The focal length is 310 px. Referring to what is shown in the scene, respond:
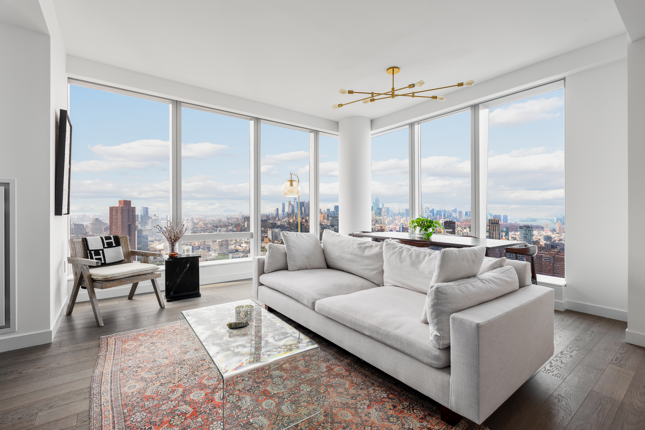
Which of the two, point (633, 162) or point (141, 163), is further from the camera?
point (141, 163)

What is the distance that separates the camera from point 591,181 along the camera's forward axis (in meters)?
3.32

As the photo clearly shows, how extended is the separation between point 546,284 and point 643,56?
237 cm

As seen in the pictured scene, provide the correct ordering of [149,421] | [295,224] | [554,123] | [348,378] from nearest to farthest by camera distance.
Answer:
[149,421] → [348,378] → [554,123] → [295,224]

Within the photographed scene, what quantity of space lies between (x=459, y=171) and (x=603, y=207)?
1.83 meters

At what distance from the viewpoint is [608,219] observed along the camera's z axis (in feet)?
10.5

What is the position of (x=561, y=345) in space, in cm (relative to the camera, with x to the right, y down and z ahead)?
(193, 105, 249)

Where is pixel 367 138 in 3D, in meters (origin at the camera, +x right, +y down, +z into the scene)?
(0.85, -1.45, 5.82)

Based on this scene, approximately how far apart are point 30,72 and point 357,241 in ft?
10.4

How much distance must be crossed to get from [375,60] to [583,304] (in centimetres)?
358

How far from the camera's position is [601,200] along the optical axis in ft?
10.6

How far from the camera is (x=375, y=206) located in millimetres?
6027

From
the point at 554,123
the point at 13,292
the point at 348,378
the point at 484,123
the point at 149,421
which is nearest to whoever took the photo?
the point at 149,421

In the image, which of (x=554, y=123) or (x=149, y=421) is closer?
(x=149, y=421)

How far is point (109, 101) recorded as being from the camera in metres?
4.03

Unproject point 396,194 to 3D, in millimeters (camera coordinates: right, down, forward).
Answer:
(1369, -377, 5691)

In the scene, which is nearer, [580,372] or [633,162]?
[580,372]

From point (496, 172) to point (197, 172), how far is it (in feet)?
14.3

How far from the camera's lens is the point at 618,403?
5.74ft

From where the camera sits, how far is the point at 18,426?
1.54 m

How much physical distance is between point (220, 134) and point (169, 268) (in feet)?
7.27

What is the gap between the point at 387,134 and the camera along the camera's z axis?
233 inches

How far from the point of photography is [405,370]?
1704mm
